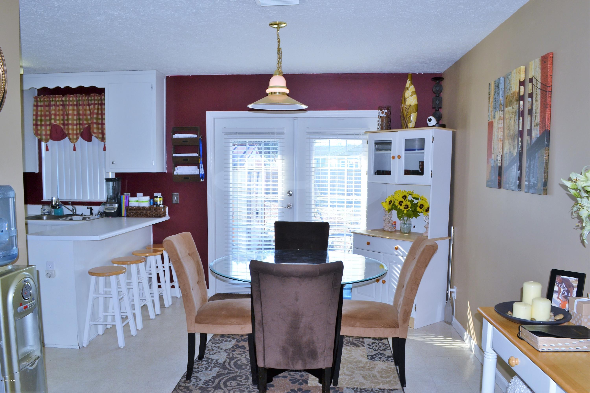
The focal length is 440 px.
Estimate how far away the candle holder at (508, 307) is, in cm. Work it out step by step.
Edges: (494, 310), (571, 318)
Physical span ≈ 35.1 cm
Apparent span = √((571 - 494)² + (318 - 310)²) = 77 px
Depth = focal length × physical span / apparent span = 440 × 35.1 / 77 = 200.6 cm
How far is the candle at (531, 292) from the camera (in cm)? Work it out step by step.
Edges: (531, 281), (531, 304)
Physical span ≈ 11.5 cm
Apparent span = 304 - 281 = 23 px
Depth = focal length × physical span / apparent span = 440 × 11.5 / 23 = 220.0 cm
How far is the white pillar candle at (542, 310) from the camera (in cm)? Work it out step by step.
Edges: (541, 297), (541, 321)
Physical span ≈ 11.2 cm
Apparent span = 321 - 297 = 24 px
Depth = focal length × physical span / apparent span = 440 × 11.2 / 24 = 205.3 cm
